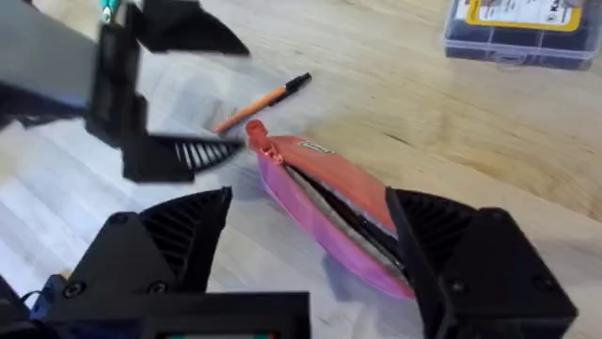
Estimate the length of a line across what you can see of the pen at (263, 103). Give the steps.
True span ~ 14.8 cm
Opposite edges: (215, 133), (310, 75)
Span in pixels = sqrt((310 - 215)**2 + (133 - 75)**2) = 111 px
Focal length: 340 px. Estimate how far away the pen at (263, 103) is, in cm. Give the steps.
Distance from the camera = focal length * true span / span in pixels = 340 * 14.8 / 111 = 45.3 cm
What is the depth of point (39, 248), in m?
0.537
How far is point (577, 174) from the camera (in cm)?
31.7
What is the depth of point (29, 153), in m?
0.598
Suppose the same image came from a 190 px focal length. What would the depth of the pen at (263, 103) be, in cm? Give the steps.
Distance from the camera = focal length * true span / span in pixels = 190 * 14.8 / 111 = 25.3 cm
